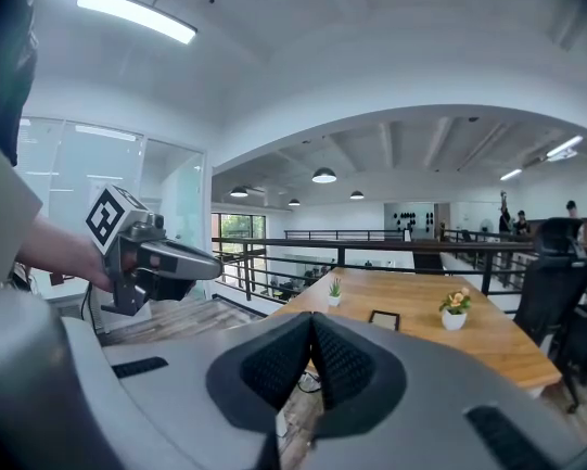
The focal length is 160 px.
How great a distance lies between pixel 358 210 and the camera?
605.3 cm

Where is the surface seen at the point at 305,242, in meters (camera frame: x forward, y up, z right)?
(1.644, -0.077, 0.119)

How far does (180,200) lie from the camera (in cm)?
251.7

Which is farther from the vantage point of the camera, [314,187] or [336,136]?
[314,187]

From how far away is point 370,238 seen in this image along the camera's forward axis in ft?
19.396

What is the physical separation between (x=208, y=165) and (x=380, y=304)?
2.827 meters

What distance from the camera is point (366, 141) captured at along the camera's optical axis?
378.0 cm

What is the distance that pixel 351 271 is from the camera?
1.184 m

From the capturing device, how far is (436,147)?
3097mm

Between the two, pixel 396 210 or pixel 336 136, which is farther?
pixel 396 210

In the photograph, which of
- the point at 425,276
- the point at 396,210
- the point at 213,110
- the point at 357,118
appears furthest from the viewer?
the point at 396,210

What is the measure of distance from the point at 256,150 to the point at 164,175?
1778 mm

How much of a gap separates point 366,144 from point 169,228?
16.317 ft

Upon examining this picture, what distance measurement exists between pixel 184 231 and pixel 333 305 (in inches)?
106.40

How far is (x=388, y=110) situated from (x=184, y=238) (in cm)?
319.4

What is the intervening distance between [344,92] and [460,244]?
1.747 m

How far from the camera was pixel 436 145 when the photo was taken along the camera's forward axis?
10.033 feet

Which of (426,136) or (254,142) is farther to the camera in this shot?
(426,136)

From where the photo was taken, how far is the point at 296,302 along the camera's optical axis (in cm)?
74.7

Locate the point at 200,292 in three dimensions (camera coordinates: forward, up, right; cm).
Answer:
(248.2, -94.2, -155.3)

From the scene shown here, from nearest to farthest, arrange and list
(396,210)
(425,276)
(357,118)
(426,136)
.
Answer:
(425,276), (357,118), (426,136), (396,210)

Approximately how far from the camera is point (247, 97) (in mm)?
2119

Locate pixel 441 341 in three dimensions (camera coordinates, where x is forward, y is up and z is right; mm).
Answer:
(342, -344, 456)
